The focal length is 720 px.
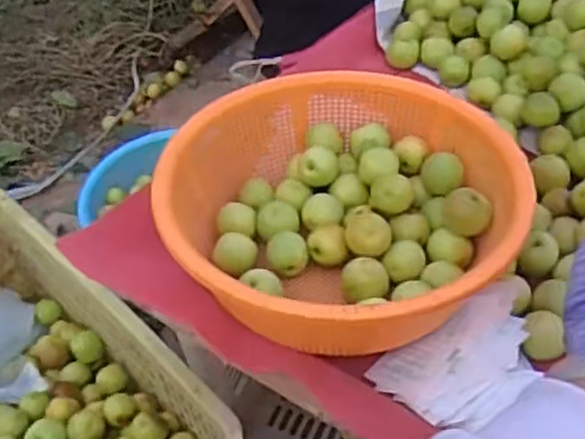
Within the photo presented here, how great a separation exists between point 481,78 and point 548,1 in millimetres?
133

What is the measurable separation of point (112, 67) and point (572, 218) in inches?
40.97

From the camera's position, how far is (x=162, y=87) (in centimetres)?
137.5

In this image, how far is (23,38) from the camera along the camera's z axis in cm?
152.9

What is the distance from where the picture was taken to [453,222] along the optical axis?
55.0 centimetres

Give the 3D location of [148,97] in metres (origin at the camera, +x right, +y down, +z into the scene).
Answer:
(-0.274, -0.231, 1.363)

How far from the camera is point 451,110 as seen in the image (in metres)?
0.572

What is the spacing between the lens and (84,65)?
138.8 cm

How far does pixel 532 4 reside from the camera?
733 mm

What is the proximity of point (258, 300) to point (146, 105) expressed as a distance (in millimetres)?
953

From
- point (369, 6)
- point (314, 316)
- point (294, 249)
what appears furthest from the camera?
point (369, 6)

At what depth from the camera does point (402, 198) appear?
55.4cm

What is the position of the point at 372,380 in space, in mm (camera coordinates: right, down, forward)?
(58, 116, 514)

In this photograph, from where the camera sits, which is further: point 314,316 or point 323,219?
point 323,219

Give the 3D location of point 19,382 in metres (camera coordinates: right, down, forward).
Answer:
(-0.307, 0.184, 0.807)

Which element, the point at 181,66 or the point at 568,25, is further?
the point at 181,66

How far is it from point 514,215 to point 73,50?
3.723 feet

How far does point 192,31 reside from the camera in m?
1.410

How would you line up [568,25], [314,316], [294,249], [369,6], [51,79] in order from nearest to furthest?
[314,316] → [294,249] → [568,25] → [369,6] → [51,79]

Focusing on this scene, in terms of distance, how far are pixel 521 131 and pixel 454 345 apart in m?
0.244

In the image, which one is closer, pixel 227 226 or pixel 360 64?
pixel 227 226

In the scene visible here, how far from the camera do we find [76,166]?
1.243m

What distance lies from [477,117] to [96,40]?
1042 millimetres
